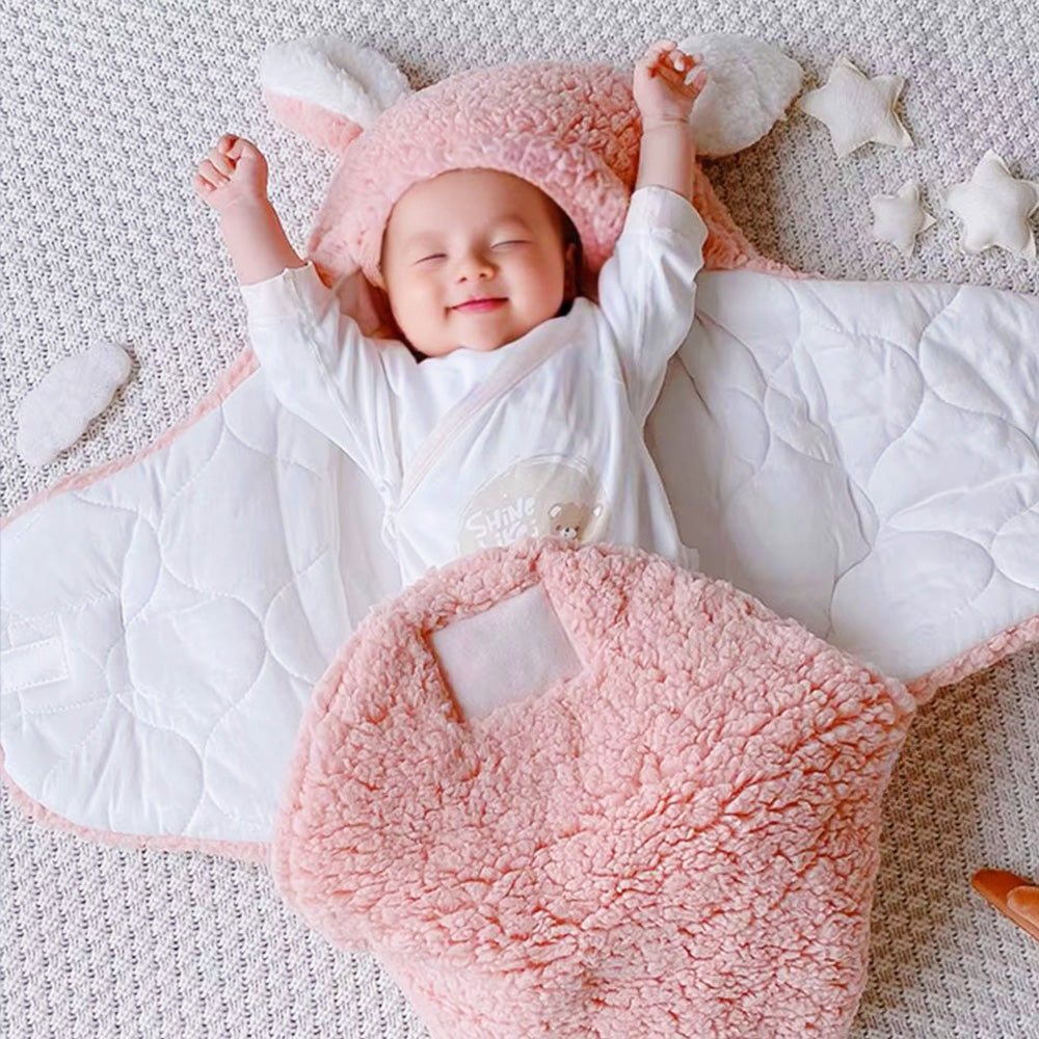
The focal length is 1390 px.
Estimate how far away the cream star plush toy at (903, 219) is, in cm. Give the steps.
Endpoints: (877, 195), (907, 258)
True size ~ 6.2 cm
Size in the image = sqrt((907 - 877)**2 + (258 - 195)**2) = 70 px
Depth = focal length * true size / size in the image = 1390 * 6.2 / 70 = 123.1 cm
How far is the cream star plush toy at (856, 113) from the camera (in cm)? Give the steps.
Endpoints: (798, 103), (898, 103)
True size ~ 8.9 cm
Size in the image = 898 - 798 = 100 px
Depth = focal length * true size / size in the image = 1390 * 8.9 / 100 = 123.7 cm
